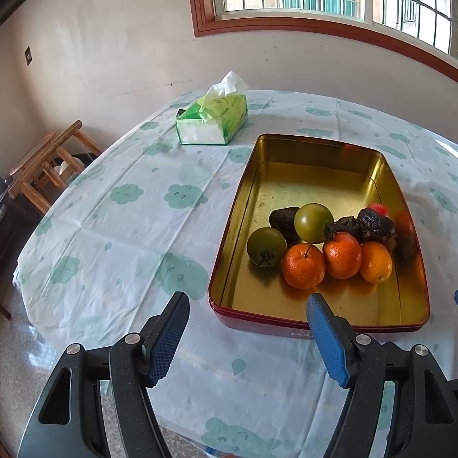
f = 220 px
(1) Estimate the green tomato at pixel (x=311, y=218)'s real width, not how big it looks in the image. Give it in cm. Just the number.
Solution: 2.7
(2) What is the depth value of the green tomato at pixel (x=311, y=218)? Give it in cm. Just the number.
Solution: 17.2
